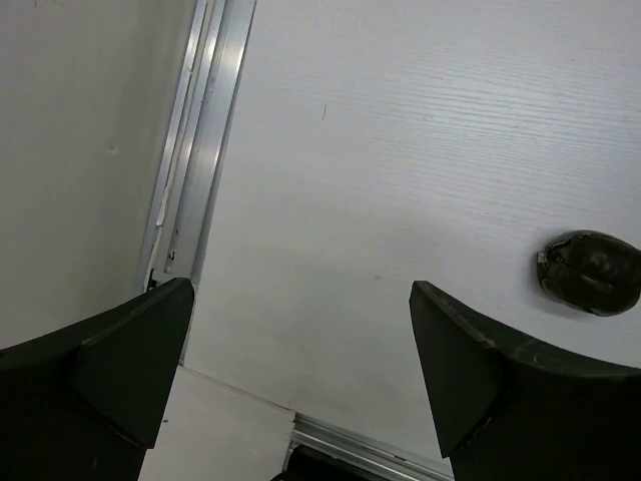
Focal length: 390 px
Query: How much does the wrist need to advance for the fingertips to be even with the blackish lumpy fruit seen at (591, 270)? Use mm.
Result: 64 mm
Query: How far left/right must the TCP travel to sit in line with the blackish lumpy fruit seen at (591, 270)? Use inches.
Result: 7.2 in right
